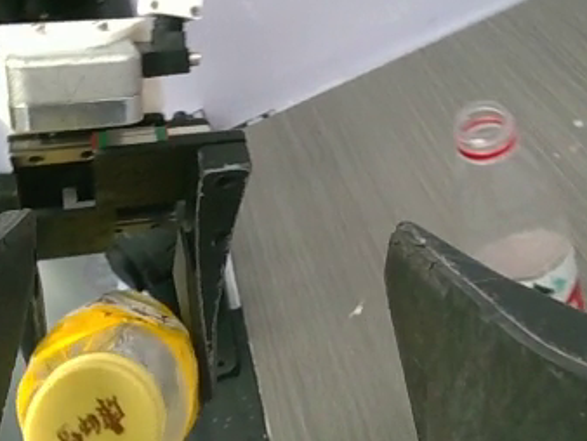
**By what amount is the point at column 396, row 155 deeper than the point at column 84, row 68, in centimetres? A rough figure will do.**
50 cm

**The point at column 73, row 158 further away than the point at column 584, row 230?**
no

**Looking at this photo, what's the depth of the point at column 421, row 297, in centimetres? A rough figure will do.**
13 cm

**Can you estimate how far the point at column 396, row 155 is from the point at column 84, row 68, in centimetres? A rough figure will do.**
53 cm

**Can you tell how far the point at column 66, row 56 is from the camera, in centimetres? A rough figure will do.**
20 cm

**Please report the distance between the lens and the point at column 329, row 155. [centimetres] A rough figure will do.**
74 cm

